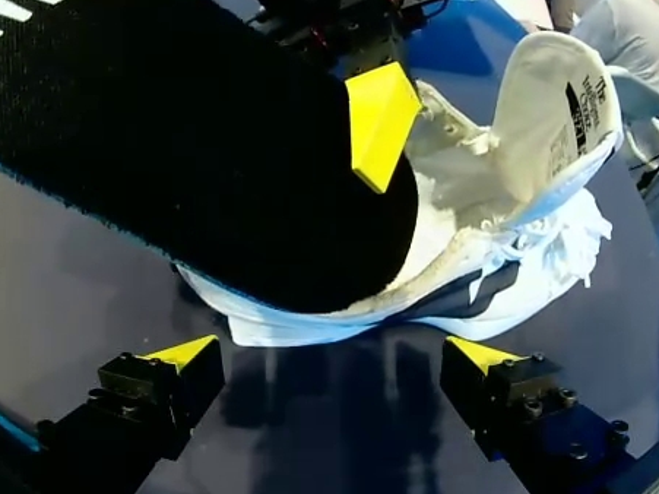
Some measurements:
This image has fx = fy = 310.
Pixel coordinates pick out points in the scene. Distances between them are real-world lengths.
Can you estimate how far the point at (x=247, y=382) is from the point at (x=141, y=297)? Answer: About 10.3 centimeters apart.
What depth would a depth sensor at the camera report for the point at (x=455, y=217)? Answer: 19.2 centimeters or so.
Work out how far the point at (x=462, y=428) is from the camera's viewpoint. Answer: 16.6 centimeters from the camera.
Which one is closer up, the point at (x=290, y=458) or the point at (x=474, y=238)? Answer: The closer one is the point at (x=474, y=238).
What is the distance between the point at (x=290, y=458) and the point at (x=455, y=217), measured point to point? Answer: My estimate is 18.9 centimeters.
Roughly how far is the point at (x=462, y=428) from the point at (x=250, y=389) in the actual scene? Answer: They're about 14.1 centimeters apart.
What's the camera depth reading for the point at (x=141, y=297)? Answer: That's 20.0 centimeters.
Need depth of the point at (x=247, y=382) from the camera. Answer: Maybe 18.1 centimeters.
